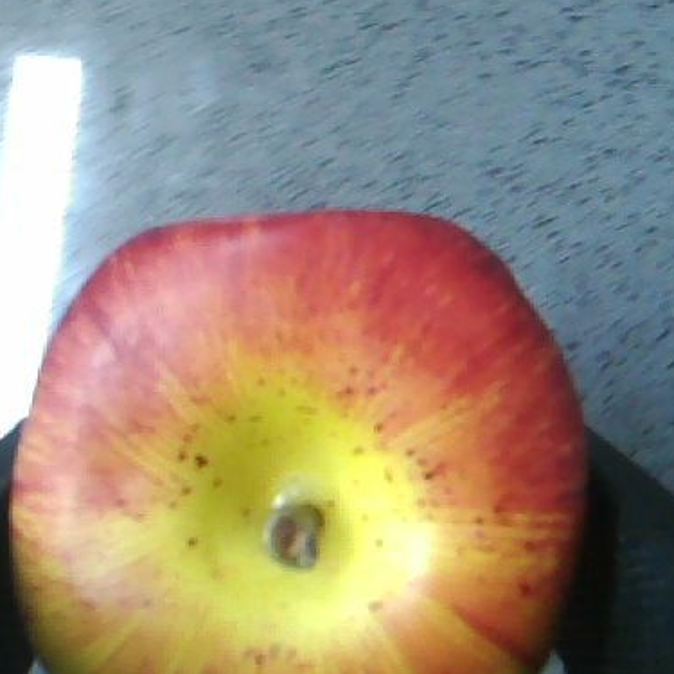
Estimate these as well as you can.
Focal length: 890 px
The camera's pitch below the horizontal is 84 degrees.
